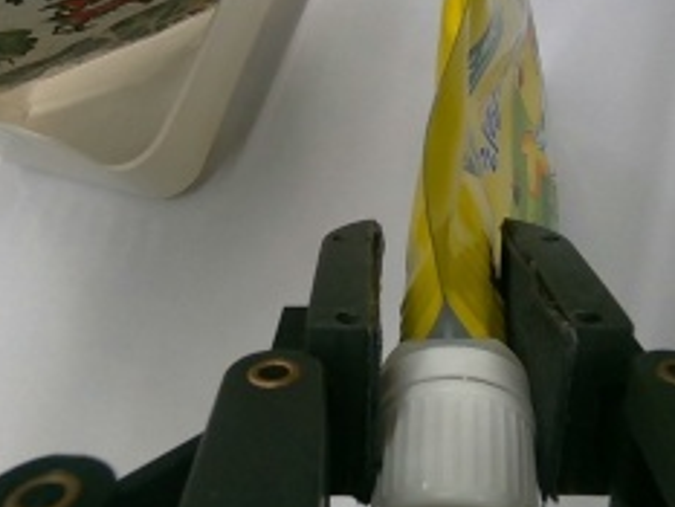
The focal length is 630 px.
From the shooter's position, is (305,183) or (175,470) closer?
(175,470)

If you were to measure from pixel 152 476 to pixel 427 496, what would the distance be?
0.032 metres

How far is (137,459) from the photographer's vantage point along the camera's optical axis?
0.285m

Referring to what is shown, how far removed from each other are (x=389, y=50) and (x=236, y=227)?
0.117 m

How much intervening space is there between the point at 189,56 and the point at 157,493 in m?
0.308

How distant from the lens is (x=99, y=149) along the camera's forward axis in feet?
1.108

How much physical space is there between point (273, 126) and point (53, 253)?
13.1 cm

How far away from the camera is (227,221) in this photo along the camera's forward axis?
30.8cm

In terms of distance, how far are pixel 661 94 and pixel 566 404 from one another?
0.800 ft

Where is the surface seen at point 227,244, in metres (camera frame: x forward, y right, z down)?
(0.304, -0.052, -0.004)

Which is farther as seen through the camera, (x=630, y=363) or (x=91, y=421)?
(x=91, y=421)

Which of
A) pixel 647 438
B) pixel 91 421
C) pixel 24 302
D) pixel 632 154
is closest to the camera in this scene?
pixel 647 438

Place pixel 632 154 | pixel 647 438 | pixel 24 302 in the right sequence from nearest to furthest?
pixel 647 438
pixel 632 154
pixel 24 302

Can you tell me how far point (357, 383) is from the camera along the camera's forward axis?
79 mm

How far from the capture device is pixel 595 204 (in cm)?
26.3

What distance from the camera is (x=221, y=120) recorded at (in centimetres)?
32.5

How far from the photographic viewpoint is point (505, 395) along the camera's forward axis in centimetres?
8.3

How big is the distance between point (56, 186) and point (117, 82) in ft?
0.214

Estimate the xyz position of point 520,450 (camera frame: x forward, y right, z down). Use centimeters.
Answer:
(7.9, 2.3, 2.5)

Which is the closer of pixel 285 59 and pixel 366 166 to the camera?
pixel 366 166

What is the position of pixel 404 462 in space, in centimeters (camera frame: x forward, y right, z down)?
(7.9, 0.8, 2.6)

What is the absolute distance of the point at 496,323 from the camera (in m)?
0.101

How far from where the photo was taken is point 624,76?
10.87 inches
